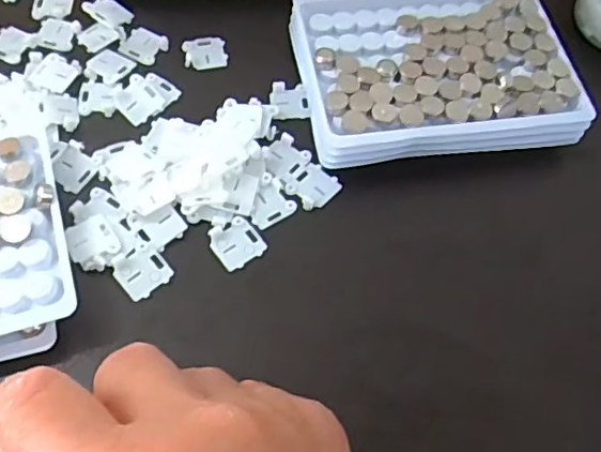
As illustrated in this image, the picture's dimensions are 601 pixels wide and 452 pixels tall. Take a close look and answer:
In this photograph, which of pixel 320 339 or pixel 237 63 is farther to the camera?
pixel 237 63

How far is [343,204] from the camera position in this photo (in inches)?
11.34

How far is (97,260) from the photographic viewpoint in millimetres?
259

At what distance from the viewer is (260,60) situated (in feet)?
1.071

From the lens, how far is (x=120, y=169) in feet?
0.919

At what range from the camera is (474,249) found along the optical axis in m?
0.280

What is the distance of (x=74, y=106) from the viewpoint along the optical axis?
0.304 meters

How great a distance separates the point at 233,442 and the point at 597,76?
303mm

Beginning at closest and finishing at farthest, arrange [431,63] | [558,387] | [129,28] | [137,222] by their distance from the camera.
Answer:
[558,387], [137,222], [431,63], [129,28]

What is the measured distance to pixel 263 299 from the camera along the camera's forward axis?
0.856 ft

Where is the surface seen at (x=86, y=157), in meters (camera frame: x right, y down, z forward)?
(-0.100, -0.032, 0.288)

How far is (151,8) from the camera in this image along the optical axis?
0.344m

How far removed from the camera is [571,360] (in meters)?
0.250

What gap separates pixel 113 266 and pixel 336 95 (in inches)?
4.91

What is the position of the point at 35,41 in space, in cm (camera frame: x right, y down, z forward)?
(-13.9, -9.7, 32.4)

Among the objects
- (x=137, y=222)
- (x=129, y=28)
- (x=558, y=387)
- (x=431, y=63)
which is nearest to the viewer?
(x=558, y=387)

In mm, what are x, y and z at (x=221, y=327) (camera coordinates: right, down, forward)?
(-32, 42, 255)

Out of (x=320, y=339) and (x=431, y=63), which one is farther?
(x=431, y=63)

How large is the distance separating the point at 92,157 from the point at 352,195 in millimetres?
123

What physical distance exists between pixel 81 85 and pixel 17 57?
0.133ft

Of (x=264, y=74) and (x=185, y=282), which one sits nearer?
(x=185, y=282)

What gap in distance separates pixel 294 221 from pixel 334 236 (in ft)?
0.063

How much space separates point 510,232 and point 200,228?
0.142 m
